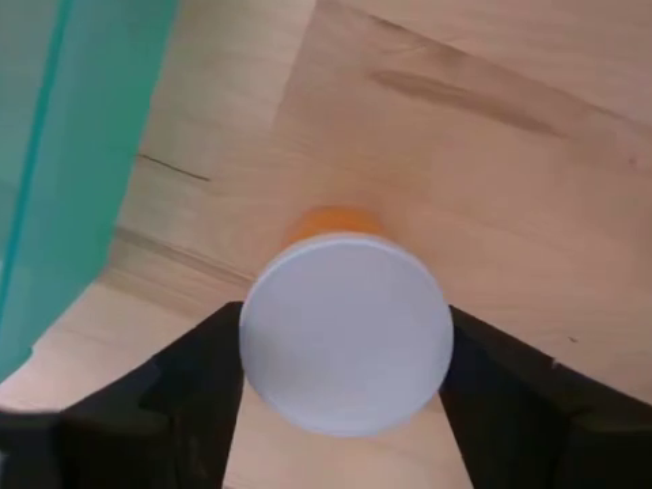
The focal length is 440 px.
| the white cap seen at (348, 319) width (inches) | 1.7 |
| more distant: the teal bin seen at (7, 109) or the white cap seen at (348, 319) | teal bin |
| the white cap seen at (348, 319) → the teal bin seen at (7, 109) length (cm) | 13.9 |
